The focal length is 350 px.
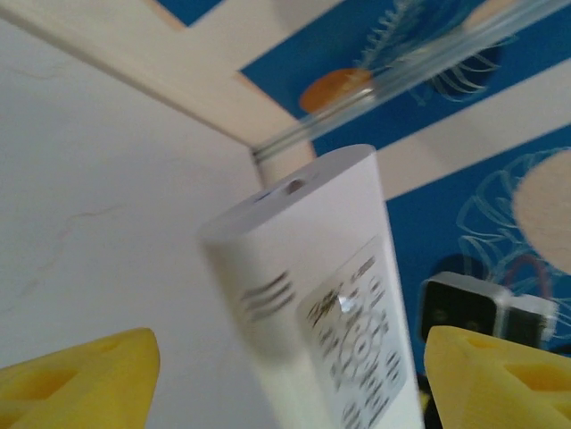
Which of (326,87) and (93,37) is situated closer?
(93,37)

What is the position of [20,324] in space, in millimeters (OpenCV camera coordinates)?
(-219, 91, 287)

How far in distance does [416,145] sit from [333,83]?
21.9 centimetres

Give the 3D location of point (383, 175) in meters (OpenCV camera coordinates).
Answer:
(0.212, -0.084, 0.767)

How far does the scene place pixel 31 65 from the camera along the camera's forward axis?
39.6 centimetres

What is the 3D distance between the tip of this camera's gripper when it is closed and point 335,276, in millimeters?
22

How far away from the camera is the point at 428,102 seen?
73.9 cm

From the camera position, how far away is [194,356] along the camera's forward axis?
1.424 ft

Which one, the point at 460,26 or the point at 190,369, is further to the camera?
the point at 460,26

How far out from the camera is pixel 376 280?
4.29 inches

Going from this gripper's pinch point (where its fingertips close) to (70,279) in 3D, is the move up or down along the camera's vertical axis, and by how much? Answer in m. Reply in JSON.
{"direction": "down", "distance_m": 0.029}

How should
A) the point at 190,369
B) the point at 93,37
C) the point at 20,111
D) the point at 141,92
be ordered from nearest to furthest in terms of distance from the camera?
the point at 20,111, the point at 190,369, the point at 93,37, the point at 141,92

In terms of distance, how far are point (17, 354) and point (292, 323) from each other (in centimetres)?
29.6

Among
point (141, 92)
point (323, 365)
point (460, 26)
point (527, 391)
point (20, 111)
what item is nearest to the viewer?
point (527, 391)

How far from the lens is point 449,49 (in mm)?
710

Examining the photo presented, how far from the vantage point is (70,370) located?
0.070 meters

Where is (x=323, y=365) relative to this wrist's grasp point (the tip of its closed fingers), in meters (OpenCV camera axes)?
(0.009, 0.009, 0.007)

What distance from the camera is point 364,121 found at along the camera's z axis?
0.800 metres

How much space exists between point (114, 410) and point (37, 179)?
358 mm

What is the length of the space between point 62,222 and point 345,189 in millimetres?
357

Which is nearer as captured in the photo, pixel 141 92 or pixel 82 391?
pixel 82 391

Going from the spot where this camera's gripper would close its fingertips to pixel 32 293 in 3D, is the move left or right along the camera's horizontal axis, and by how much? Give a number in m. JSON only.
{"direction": "left", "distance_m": 0.223}

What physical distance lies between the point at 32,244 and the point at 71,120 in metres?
0.171

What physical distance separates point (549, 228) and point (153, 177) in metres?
0.674

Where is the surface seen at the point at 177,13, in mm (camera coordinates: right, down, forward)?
(-147, -271, 472)

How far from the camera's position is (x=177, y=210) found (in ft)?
1.712

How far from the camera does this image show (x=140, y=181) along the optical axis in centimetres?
47.6
